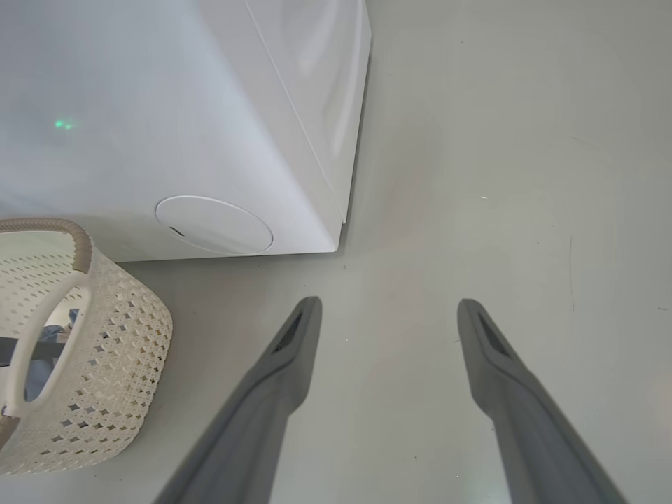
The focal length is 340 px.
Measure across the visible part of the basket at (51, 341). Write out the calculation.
True size: about 20.7 cm
Endpoints: (51, 219), (51, 470)
Apparent size = 470 - 219 = 251 px
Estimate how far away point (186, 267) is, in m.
0.416
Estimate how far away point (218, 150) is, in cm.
23.2
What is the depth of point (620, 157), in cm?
36.8
